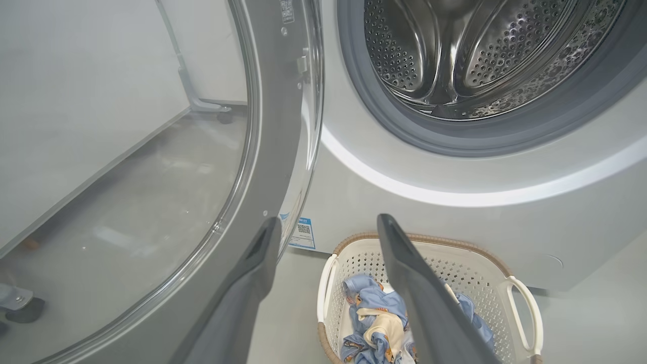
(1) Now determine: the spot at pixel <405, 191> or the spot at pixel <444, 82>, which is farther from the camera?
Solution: spot at pixel <444, 82>
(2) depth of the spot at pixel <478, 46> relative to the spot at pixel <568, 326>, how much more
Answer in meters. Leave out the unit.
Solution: 0.076
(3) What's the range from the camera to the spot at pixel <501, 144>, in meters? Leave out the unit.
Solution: 0.324
